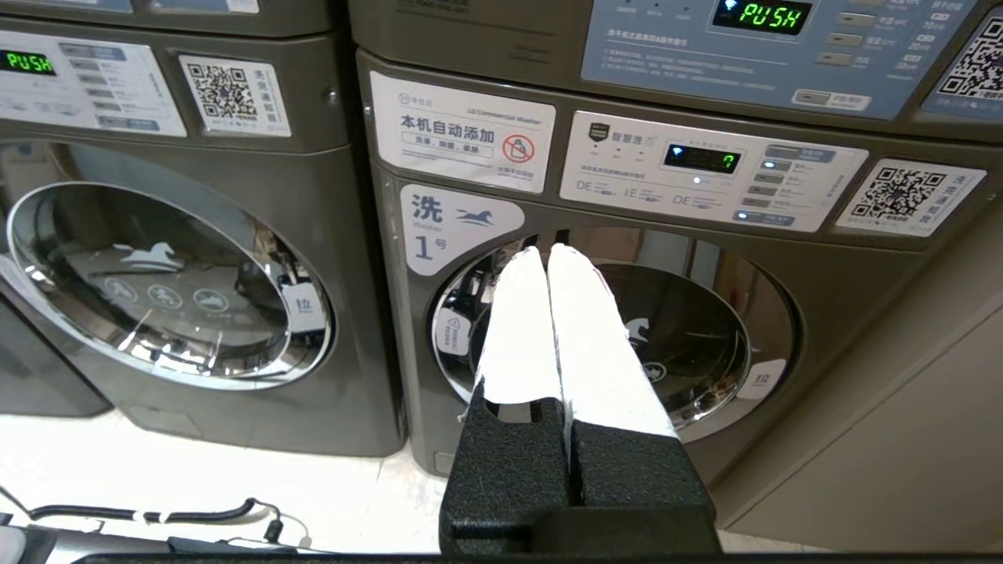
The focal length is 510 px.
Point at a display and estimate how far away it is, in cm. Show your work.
Pixel: (715, 161)
Endpoints: (667, 154), (737, 164)
Span in the image = √((737 - 667)² + (164 - 154)²) = 71 px
Physical span ≈ 6.8 cm
Depth = focal length × physical span / span in the image = 510 × 6.8 / 71 = 48.8 cm
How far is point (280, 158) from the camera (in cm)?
59.9
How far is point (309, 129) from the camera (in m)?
0.573
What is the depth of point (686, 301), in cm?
66.7
